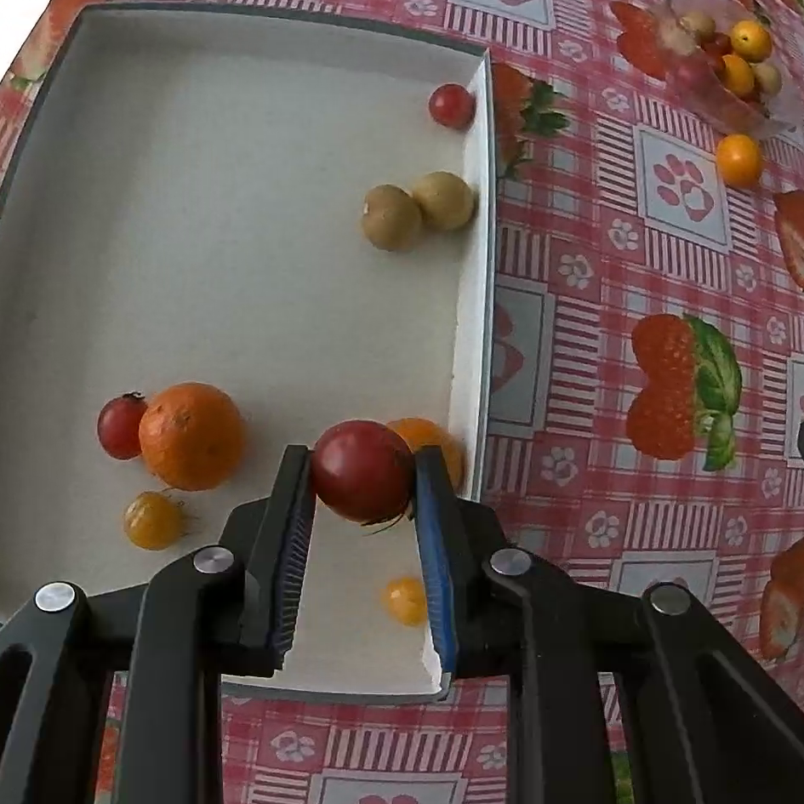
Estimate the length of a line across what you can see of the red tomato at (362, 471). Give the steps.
Real span ≈ 2.3 cm
Edge pixels: (362, 420), (362, 523)
Span in pixels = 523 - 420 = 103 px
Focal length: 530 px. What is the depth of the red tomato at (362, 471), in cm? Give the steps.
Distance from the camera = focal length · real span / span in pixels = 530 · 2.3 / 103 = 11.8 cm
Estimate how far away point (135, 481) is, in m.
0.200
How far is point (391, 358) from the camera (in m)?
0.227
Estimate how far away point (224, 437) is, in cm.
18.2
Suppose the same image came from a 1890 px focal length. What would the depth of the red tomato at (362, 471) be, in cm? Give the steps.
Distance from the camera = focal length · real span / span in pixels = 1890 · 2.3 / 103 = 42.2 cm
